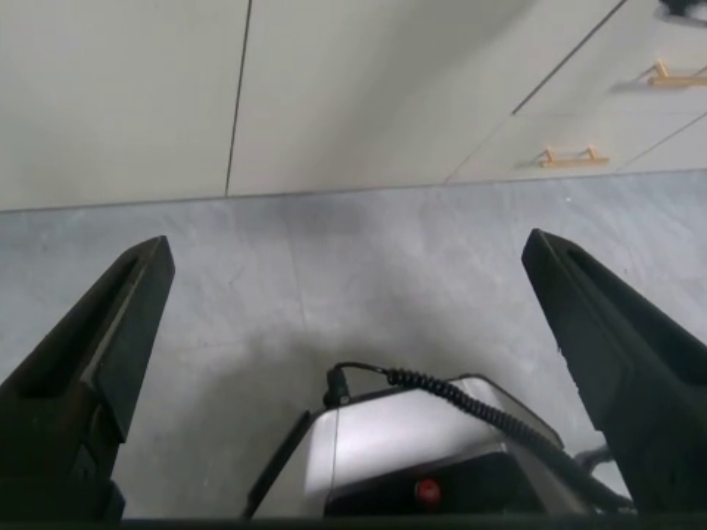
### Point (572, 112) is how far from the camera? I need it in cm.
77.1 cm

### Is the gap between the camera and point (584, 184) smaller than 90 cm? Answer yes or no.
No

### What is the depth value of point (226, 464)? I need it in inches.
28.2 in

